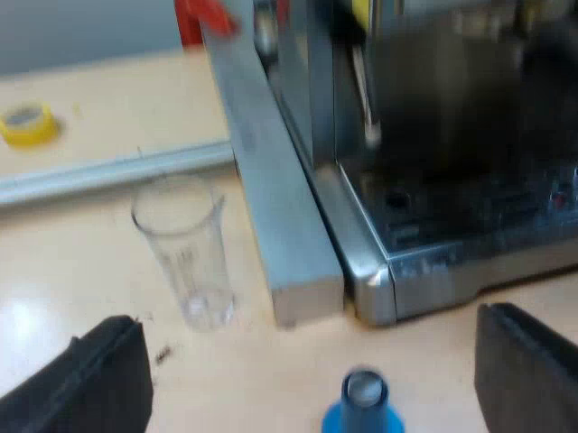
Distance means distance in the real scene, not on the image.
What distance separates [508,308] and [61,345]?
363mm

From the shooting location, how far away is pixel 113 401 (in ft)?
0.330

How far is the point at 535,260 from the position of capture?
0.385m

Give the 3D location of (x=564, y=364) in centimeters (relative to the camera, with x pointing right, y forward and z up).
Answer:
(4.3, 8.9, -2.2)

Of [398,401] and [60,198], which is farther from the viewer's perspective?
[60,198]

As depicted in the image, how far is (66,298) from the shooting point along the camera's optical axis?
0.430m

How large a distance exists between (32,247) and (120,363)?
0.415 metres

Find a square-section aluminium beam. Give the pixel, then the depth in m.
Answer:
[271,199], 0.428 m

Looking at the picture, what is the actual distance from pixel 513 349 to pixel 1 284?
44.2 centimetres

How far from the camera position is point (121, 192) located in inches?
20.11

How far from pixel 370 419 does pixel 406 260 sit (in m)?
0.119

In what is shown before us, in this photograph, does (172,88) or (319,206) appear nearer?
(319,206)

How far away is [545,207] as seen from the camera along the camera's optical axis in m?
0.395

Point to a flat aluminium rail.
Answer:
(109, 171)

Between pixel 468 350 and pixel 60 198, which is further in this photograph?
pixel 60 198

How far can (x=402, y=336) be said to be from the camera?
390 mm

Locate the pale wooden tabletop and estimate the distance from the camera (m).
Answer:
(54, 271), 0.452 m

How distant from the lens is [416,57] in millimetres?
397

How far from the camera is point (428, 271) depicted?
36.6 cm

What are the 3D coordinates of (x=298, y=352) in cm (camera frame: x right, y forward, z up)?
(0.2, 38.3, -8.6)
